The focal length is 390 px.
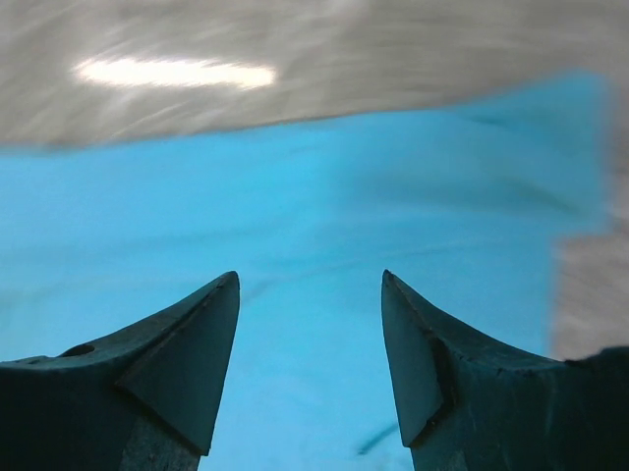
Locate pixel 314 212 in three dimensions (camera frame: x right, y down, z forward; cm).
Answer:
(-0.4, -1.3, 24.3)

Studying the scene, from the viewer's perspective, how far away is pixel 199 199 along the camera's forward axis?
9.71 inches

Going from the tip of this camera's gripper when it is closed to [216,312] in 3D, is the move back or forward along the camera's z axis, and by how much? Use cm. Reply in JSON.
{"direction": "back", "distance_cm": 3.3}

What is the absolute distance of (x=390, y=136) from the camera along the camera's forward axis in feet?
0.737

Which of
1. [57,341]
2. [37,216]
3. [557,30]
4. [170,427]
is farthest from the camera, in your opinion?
[57,341]

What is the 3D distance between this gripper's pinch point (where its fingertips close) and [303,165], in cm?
10.4

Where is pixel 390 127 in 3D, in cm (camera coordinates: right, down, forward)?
(4.0, -6.1, 22.3)

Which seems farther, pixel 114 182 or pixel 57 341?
pixel 57 341

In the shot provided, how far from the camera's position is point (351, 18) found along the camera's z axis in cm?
20.7

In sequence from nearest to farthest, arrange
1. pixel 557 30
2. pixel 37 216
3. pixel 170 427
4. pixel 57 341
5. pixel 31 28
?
pixel 170 427, pixel 557 30, pixel 31 28, pixel 37 216, pixel 57 341

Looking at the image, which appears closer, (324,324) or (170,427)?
(170,427)

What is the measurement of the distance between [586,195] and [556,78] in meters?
0.071

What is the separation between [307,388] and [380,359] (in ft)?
0.198

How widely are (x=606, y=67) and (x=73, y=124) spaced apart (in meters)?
0.309

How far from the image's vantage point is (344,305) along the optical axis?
263 millimetres

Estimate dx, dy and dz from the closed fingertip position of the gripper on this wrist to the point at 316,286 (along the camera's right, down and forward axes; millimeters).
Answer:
(2, 17, 110)

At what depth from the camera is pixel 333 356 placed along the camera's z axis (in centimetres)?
27.7

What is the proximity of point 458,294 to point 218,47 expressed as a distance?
211mm

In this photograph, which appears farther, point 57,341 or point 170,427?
point 57,341

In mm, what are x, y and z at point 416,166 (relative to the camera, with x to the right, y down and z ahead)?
(56, -40, 229)

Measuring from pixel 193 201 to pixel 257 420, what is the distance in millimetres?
180

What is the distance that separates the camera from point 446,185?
0.231m

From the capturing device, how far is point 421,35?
20.7 cm

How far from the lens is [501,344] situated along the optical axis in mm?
81

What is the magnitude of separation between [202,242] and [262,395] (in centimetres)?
12.8

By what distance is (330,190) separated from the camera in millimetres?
238

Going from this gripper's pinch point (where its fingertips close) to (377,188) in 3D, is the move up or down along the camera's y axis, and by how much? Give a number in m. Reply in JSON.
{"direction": "up", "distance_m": 0.045}
